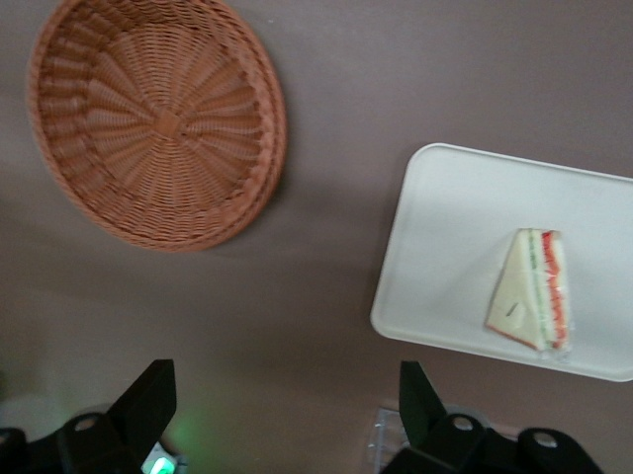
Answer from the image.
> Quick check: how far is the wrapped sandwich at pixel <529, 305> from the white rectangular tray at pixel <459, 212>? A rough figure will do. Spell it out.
one hundred thirty-six millimetres
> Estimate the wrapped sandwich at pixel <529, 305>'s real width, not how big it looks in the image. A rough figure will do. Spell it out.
eighty-two millimetres
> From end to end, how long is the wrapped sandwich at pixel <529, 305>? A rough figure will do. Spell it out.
one hundred thirty-seven millimetres
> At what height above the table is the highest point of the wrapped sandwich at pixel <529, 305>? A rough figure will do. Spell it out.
ninety-two millimetres
